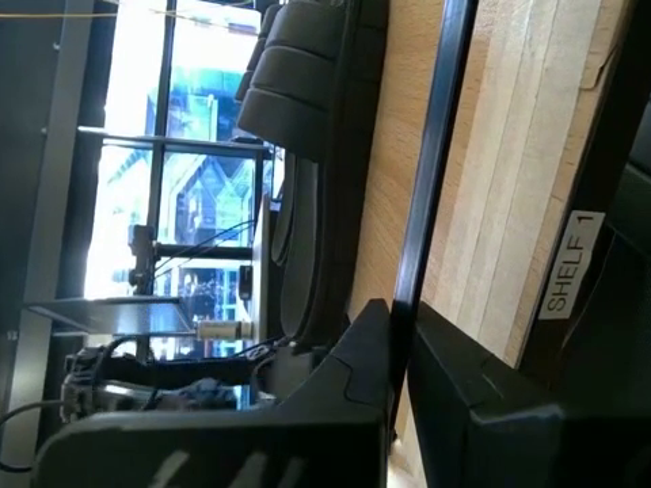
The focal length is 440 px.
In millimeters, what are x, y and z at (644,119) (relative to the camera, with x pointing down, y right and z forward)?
(-52, 135, 174)

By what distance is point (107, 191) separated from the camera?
334.9cm

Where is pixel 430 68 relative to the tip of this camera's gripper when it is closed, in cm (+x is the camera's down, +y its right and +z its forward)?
(-9.3, 2.5, 7.5)

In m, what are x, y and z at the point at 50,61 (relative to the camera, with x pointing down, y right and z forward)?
(-1.307, -1.960, 3.309)

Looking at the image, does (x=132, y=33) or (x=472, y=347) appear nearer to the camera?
(x=472, y=347)

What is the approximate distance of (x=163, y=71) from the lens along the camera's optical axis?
11.320 feet

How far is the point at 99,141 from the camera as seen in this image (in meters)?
3.35

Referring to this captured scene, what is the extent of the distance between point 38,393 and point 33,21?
102.76 inches

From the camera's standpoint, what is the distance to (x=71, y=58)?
333.6cm

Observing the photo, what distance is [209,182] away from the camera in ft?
11.49

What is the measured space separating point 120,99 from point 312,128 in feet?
12.00

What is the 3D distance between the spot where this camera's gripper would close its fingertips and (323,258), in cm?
15.7

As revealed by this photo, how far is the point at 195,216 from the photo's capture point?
11.367ft

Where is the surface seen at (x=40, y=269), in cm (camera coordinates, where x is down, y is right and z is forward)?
(17.5, -196.5, 319.2)

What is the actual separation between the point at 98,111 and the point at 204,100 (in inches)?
29.62

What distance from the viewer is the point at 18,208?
3189 millimetres

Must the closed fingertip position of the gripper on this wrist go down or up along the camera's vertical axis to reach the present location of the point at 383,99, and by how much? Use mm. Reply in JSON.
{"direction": "up", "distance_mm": 97}

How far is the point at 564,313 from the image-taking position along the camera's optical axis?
9.9 cm

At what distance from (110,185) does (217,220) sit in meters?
0.80

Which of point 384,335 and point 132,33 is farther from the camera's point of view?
point 132,33

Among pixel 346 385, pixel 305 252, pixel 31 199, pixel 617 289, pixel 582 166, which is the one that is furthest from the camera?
pixel 31 199

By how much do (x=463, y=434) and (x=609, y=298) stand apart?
204 mm

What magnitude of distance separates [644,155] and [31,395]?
3753 mm

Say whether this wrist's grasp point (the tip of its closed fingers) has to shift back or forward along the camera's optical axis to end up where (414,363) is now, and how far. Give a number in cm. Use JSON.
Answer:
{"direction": "back", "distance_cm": 2.1}

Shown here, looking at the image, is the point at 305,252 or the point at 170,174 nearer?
the point at 305,252

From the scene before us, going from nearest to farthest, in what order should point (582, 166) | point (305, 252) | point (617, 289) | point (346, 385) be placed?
point (346, 385)
point (582, 166)
point (617, 289)
point (305, 252)

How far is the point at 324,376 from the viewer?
68mm
